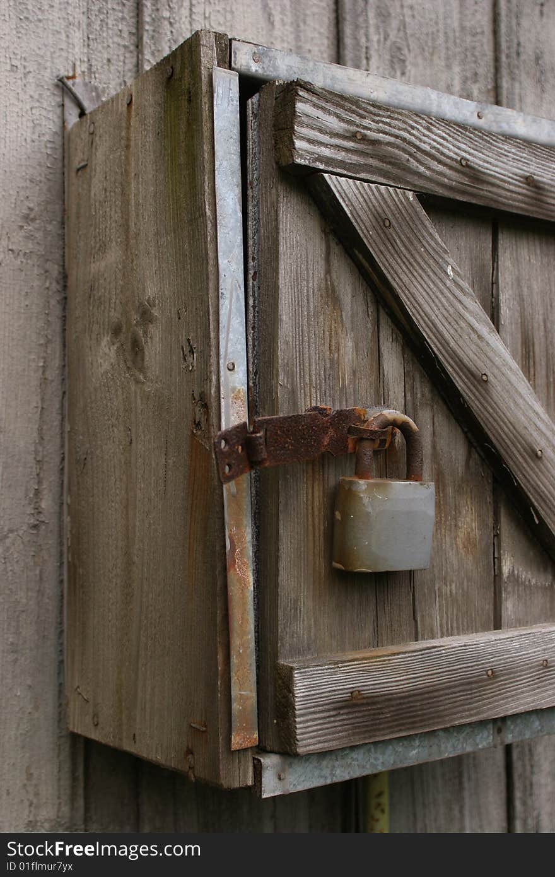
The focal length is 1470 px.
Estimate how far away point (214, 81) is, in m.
0.721
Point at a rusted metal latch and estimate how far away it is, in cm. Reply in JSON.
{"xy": [296, 438], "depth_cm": 71.1}
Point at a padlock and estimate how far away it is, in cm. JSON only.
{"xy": [384, 507], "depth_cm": 72.7}
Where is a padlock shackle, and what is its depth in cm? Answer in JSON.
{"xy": [408, 438], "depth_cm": 75.2}
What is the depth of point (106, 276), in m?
0.807
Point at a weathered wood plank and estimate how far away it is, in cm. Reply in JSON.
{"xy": [146, 427], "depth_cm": 77.0}
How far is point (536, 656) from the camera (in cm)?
80.9
